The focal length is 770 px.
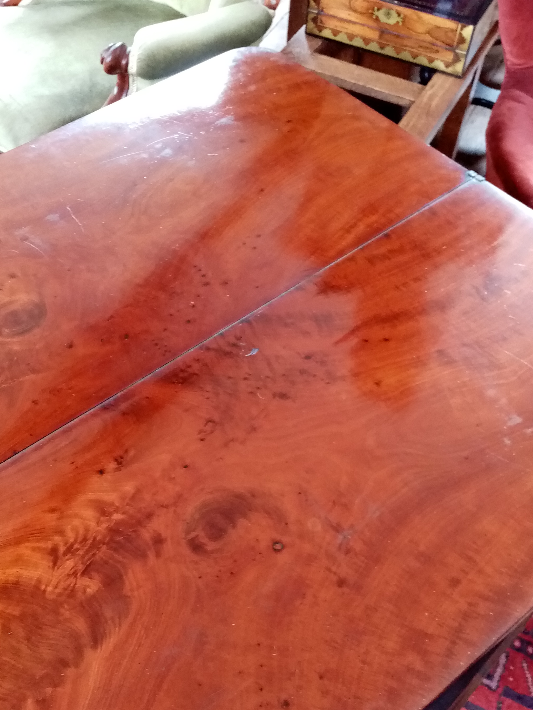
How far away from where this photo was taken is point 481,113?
8.42ft

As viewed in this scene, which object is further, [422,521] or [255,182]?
[255,182]

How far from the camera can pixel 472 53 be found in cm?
186

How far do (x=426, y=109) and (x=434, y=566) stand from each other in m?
1.22

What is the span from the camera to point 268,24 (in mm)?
1854

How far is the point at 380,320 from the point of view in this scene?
3.39 feet

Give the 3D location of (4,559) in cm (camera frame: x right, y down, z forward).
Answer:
(-27, 21, 77)

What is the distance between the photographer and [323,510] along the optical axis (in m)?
0.83

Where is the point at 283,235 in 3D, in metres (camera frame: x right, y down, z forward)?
(0.02, -0.17, 1.14)

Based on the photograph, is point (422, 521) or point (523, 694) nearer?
point (422, 521)

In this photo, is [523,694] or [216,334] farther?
[523,694]

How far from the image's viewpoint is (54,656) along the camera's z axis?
0.70 m

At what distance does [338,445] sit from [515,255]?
43 centimetres

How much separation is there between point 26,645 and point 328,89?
107 cm

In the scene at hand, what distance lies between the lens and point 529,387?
37.7 inches

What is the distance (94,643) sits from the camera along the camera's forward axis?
709mm

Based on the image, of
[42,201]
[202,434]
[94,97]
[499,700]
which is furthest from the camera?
[94,97]

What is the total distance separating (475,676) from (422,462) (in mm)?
278

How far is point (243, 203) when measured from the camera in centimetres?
118

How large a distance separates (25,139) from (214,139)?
2.55 feet

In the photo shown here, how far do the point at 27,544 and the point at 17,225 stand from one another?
0.53m

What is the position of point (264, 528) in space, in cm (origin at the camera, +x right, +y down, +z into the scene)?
(0, 19, 81)

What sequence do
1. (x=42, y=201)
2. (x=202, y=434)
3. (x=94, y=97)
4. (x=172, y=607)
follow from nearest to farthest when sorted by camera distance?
(x=172, y=607) → (x=202, y=434) → (x=42, y=201) → (x=94, y=97)
